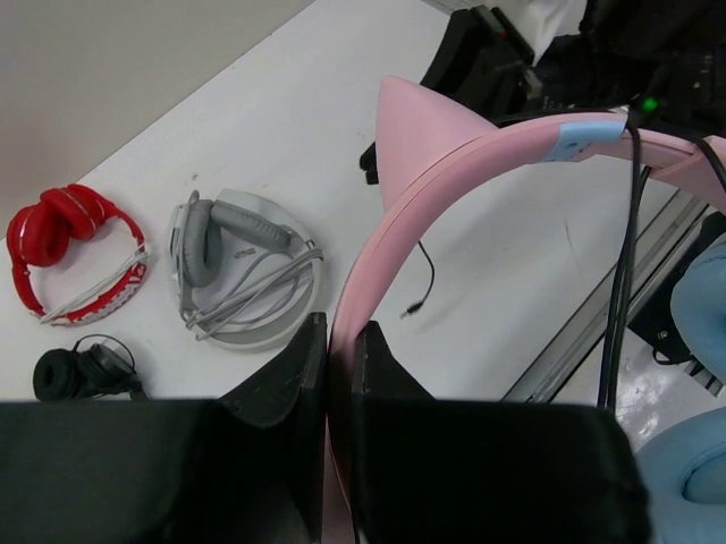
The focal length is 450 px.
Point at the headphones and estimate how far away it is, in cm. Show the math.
Position in the image: (69, 212)
Edges: (33, 205), (115, 308)
Apparent span = √((115 − 33)² + (308 − 205)²) = 132 px
True span ≈ 17.6 cm
Depth = focal length × true span ÷ apparent span = 450 × 17.6 ÷ 132 = 60.0 cm
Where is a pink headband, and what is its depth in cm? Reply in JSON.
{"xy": [439, 152], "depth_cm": 13.0}
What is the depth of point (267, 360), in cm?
57.5
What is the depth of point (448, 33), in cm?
28.6
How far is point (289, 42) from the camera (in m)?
0.790
